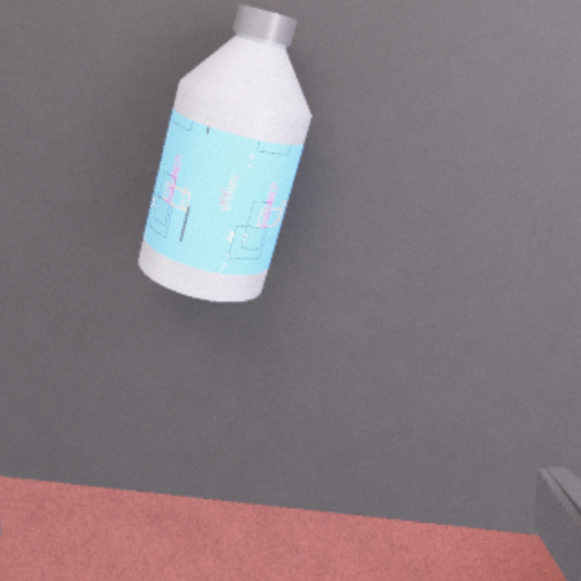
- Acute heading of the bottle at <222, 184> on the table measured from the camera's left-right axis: 74 degrees
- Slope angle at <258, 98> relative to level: 41 degrees
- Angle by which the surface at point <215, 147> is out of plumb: 84 degrees
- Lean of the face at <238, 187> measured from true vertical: 69 degrees
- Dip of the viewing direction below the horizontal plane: 70 degrees
